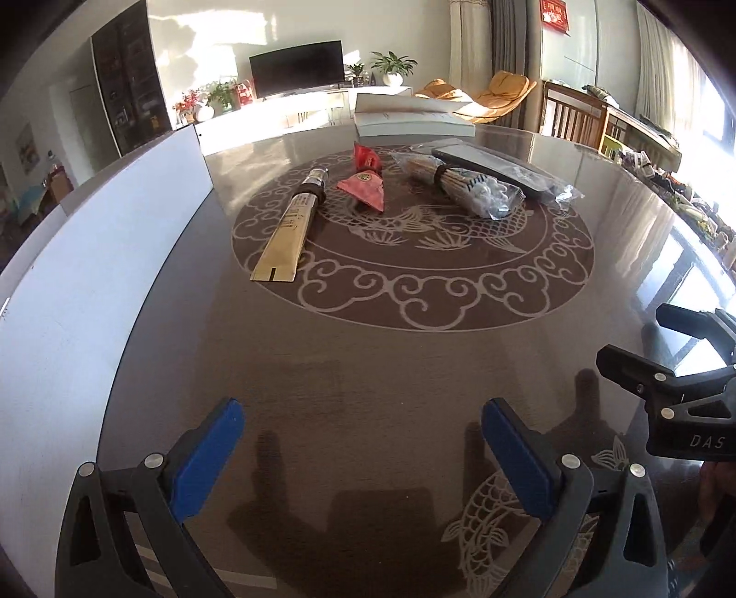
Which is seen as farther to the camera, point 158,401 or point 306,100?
point 306,100

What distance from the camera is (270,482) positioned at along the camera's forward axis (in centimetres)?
10.7

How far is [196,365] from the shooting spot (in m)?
0.15

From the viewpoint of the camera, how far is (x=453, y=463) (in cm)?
10.7

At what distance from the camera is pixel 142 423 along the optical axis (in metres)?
0.12

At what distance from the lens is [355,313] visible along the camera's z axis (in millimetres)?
163

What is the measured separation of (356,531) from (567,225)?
0.30m

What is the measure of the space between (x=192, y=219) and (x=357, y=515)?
12.75 inches

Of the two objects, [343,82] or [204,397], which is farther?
[343,82]

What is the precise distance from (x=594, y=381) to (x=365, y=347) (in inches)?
5.38

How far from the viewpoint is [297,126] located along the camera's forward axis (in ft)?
7.22

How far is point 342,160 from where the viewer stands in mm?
328

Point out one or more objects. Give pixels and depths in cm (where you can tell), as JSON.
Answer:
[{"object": "red pouch", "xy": [366, 184], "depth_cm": 22.3}, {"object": "white box wall", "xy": [92, 258]}, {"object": "dark round table", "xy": [368, 350], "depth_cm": 14.7}, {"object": "gold tube", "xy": [290, 230], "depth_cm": 20.2}]

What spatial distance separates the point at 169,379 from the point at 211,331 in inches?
1.65

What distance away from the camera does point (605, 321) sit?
144 mm

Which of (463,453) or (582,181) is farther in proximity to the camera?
(582,181)

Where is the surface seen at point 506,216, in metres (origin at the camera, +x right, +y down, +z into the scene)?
(0.133, -0.093, 0.223)

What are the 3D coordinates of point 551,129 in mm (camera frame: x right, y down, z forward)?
(1578, -1578, 1552)
